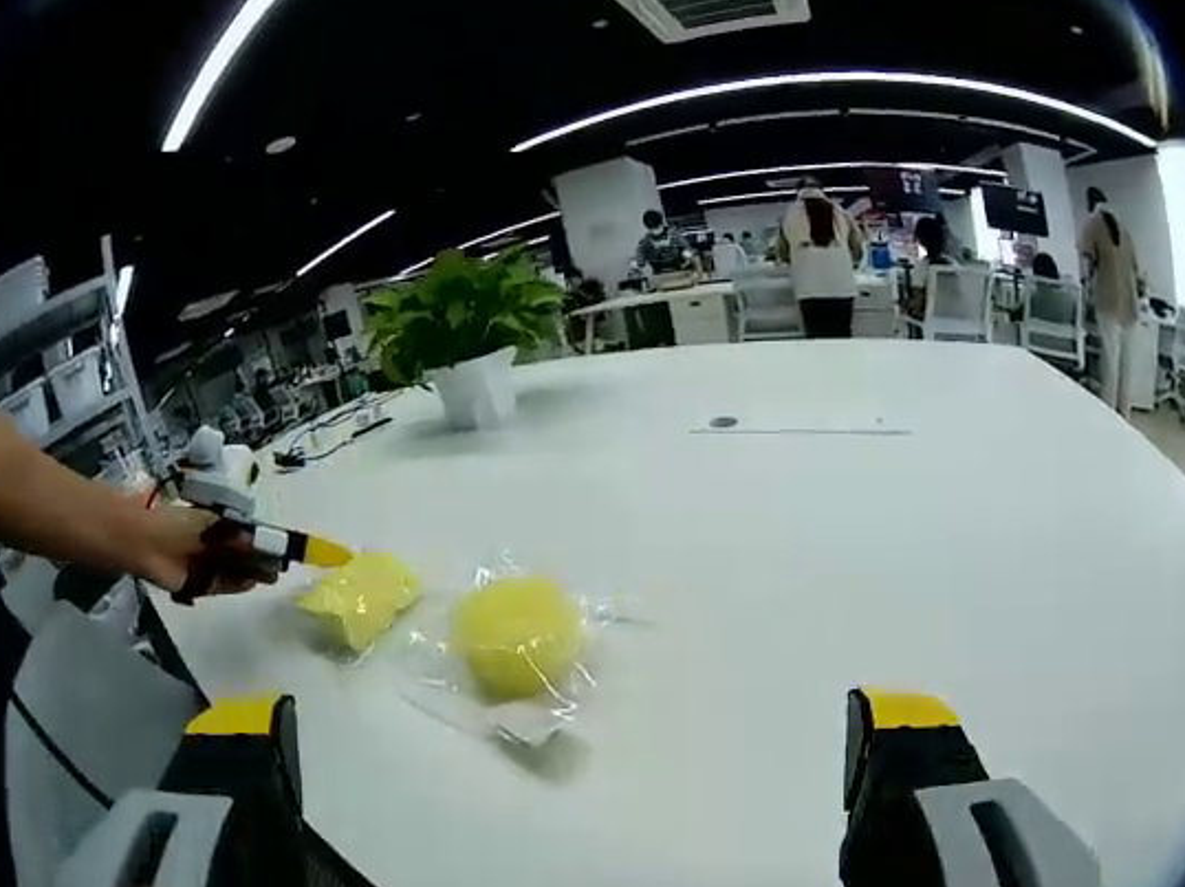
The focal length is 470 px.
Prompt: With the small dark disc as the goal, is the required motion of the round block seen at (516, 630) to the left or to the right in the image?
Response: right

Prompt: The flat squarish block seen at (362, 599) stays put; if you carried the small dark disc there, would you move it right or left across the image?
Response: left

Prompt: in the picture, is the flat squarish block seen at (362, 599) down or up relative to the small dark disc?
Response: down

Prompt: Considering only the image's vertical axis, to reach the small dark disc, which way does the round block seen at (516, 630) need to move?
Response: up

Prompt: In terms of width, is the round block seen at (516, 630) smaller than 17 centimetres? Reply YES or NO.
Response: YES

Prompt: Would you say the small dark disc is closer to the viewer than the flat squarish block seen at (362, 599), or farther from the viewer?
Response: farther

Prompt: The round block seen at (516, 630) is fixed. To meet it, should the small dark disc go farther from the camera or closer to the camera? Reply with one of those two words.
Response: closer

